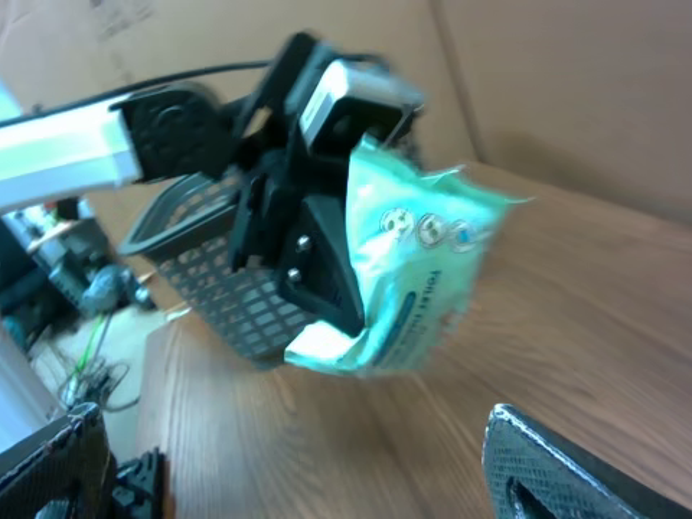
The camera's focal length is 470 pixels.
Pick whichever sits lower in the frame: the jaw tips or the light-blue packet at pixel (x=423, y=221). The jaw tips
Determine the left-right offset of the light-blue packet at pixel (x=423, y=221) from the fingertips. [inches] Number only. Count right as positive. 1.9
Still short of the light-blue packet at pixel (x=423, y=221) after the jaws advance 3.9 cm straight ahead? Yes
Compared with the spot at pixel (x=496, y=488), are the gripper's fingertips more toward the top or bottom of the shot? Top
